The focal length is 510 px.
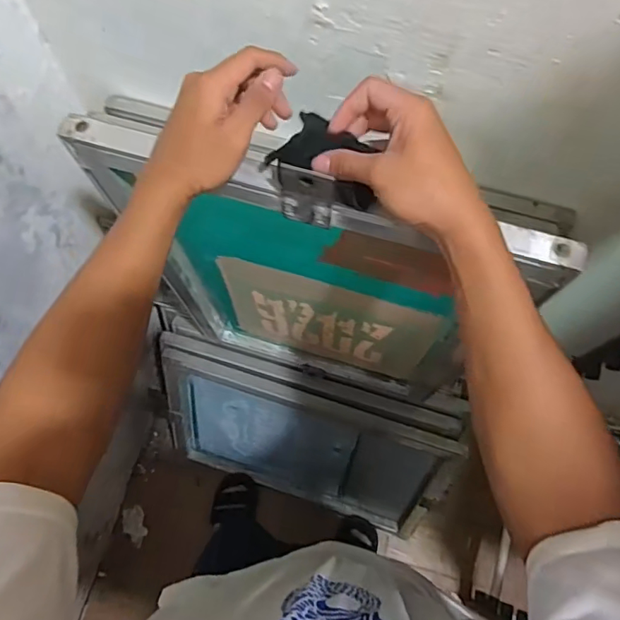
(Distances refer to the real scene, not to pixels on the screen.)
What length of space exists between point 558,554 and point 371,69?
0.500 meters

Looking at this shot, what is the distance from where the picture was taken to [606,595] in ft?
0.902

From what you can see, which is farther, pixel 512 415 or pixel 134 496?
pixel 134 496

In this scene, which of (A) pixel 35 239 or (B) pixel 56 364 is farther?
(A) pixel 35 239

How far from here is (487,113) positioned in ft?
1.899

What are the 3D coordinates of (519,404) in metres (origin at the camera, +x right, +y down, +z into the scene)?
(0.141, 0.064, 0.342)

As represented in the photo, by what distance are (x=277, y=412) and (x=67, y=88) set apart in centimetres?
75.9

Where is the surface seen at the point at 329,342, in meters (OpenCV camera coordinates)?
(0.035, 0.057, 0.900)

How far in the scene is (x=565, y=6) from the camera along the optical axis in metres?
0.445

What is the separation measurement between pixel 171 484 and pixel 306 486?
39.0 cm

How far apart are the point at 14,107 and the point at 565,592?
0.781 m

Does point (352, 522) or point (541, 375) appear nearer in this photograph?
point (541, 375)

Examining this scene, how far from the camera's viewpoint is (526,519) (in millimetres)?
344

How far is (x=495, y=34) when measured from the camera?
0.488 m

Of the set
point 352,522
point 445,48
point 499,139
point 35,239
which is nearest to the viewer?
point 445,48

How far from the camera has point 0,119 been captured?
646 millimetres

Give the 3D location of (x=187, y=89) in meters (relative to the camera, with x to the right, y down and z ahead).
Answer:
(-0.096, -0.172, 0.395)

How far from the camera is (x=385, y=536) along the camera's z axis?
1.333 m

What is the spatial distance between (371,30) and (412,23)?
42 millimetres

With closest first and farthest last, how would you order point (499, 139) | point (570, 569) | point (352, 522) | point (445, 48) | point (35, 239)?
1. point (570, 569)
2. point (445, 48)
3. point (499, 139)
4. point (35, 239)
5. point (352, 522)

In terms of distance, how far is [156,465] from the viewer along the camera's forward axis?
1.432 meters

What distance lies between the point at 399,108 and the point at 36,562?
0.360m

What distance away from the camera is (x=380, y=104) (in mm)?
369
